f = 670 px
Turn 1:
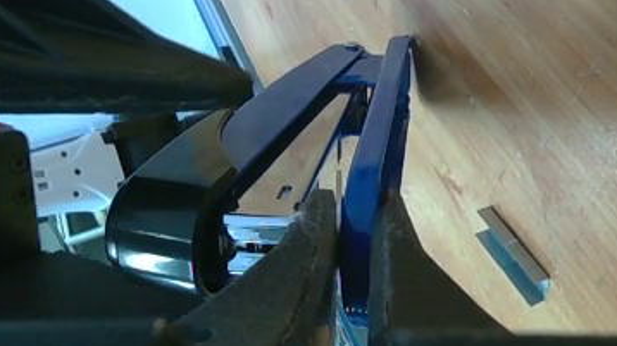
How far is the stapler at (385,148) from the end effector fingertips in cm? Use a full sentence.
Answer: The distance separating the stapler at (385,148) from the fingertips is 1.4cm.
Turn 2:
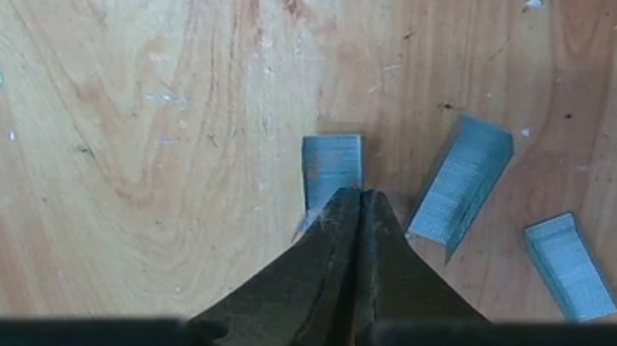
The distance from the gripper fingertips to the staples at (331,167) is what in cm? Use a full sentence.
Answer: The staples at (331,167) is located 1.1cm from the end effector's fingertips.
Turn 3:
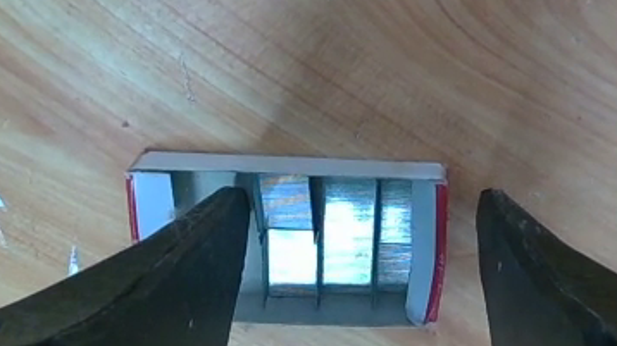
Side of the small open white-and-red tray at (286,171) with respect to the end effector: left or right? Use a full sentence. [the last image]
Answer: Compared with the jaws, the small open white-and-red tray at (286,171) is off to the left.
